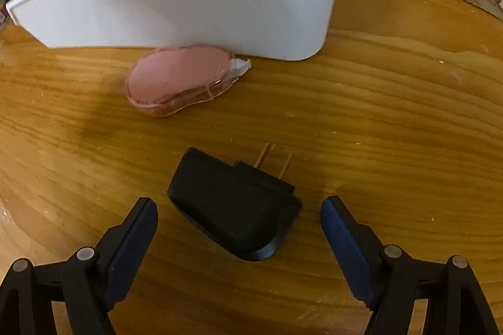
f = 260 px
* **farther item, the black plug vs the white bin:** The white bin
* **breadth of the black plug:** 37 mm
